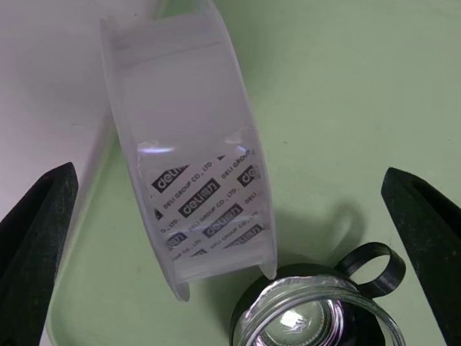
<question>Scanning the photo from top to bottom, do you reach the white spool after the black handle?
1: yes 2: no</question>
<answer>2</answer>
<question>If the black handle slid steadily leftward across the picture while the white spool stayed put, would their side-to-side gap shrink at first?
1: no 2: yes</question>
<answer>2</answer>
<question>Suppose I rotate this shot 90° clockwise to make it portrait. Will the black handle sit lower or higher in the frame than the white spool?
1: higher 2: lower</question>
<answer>2</answer>
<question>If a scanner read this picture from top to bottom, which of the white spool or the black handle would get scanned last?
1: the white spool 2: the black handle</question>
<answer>2</answer>
